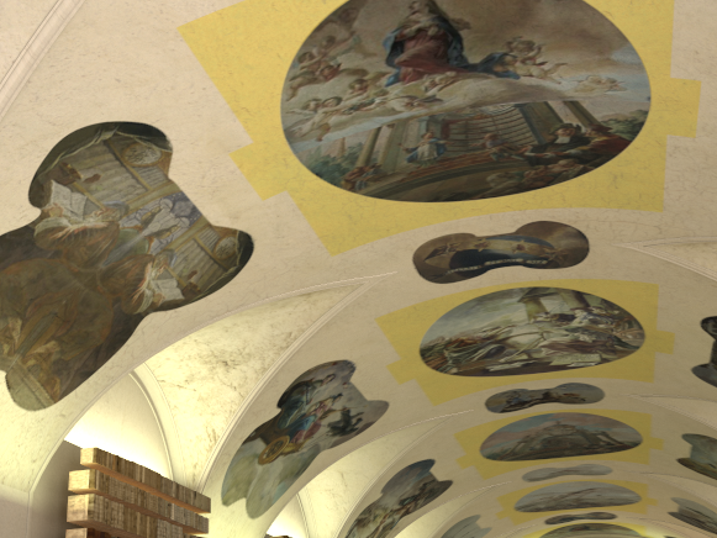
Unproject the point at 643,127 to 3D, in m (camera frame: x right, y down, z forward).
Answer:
(3.03, -1.50, 11.62)

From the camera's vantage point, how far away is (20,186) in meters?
10.2

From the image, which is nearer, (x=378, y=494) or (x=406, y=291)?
(x=406, y=291)

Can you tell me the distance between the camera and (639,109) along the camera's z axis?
37.0ft

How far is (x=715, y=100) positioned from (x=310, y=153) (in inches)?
167

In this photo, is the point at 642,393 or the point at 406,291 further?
the point at 642,393

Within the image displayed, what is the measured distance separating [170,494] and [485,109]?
23.9ft

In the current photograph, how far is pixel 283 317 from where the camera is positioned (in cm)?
1576

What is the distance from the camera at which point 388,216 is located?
45.0ft

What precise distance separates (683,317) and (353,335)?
5.09m

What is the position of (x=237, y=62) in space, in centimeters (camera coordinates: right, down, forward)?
(-112, -191, 1020)

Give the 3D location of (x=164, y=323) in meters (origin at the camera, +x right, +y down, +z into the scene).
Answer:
(-2.40, 0.68, 13.57)

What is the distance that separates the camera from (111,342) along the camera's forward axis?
13.0 meters

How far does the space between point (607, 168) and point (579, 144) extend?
65 centimetres

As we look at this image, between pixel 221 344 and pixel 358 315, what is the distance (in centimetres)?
206

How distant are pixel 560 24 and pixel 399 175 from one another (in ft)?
10.8

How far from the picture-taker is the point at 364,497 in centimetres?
2404

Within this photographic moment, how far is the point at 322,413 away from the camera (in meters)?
19.0

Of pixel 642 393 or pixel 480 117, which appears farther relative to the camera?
pixel 642 393

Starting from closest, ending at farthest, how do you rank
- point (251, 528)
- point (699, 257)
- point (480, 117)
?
1. point (480, 117)
2. point (699, 257)
3. point (251, 528)

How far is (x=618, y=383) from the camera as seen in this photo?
21058 mm

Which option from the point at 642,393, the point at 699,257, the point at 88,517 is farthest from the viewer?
the point at 642,393

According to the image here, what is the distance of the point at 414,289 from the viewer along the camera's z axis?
52.5 ft
